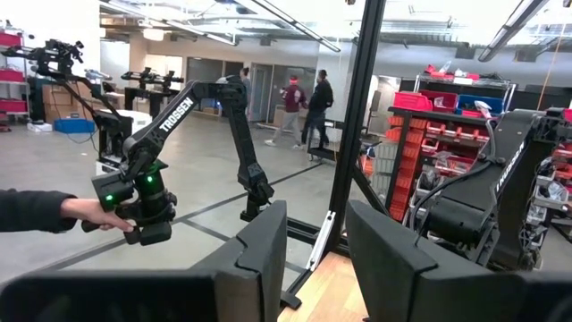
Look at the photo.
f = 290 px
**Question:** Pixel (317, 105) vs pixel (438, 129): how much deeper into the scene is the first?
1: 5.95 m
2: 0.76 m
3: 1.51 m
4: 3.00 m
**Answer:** 4

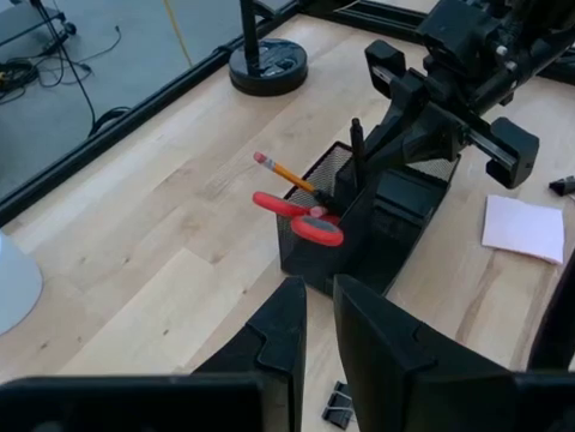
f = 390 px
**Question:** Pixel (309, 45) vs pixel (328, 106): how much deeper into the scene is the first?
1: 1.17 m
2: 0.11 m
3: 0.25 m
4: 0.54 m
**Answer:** 2

